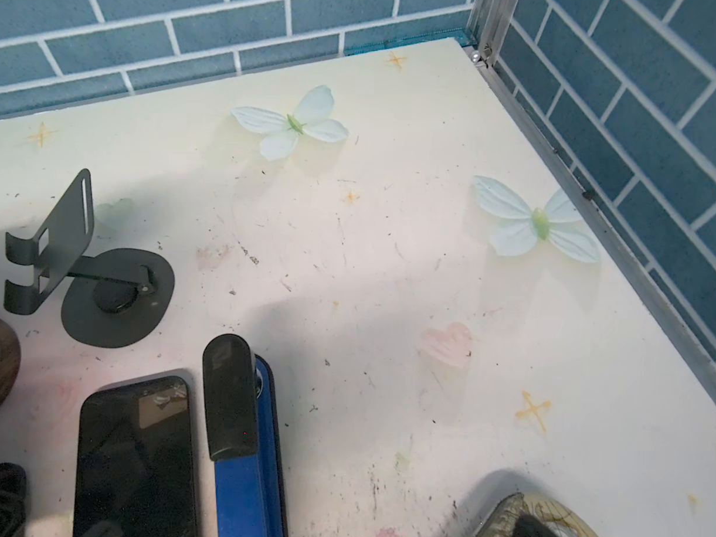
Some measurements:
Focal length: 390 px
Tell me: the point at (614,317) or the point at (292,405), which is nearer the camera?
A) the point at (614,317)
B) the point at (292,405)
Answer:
B)
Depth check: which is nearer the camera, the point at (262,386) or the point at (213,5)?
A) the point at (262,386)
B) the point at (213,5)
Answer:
A)
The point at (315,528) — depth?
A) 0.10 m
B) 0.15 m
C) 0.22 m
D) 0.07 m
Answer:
C)
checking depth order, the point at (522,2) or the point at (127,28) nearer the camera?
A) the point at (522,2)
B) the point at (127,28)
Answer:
B)
